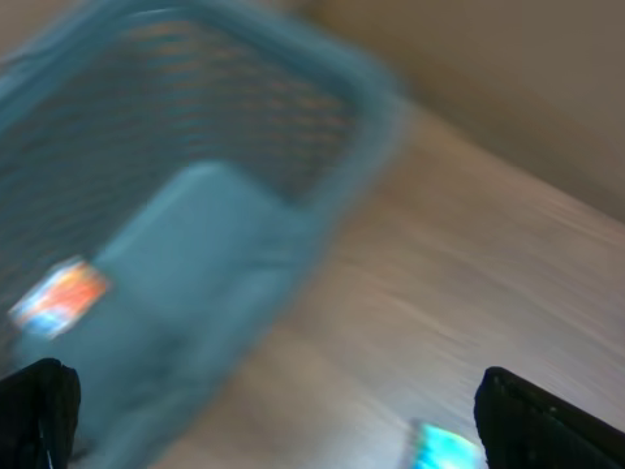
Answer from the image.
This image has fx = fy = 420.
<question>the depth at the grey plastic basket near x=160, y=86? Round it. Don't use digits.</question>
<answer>Forty-seven centimetres</answer>
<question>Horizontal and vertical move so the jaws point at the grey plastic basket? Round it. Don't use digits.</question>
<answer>Left: thirteen centimetres and up: two centimetres</answer>
